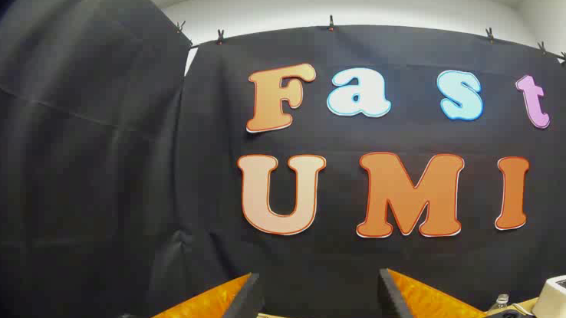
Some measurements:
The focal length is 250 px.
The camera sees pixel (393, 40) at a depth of 88 centimetres.
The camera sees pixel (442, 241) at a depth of 65 centimetres.
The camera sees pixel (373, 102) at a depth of 84 centimetres.
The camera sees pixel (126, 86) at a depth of 68 centimetres.
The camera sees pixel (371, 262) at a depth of 71 centimetres.
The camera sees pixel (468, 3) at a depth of 101 centimetres.
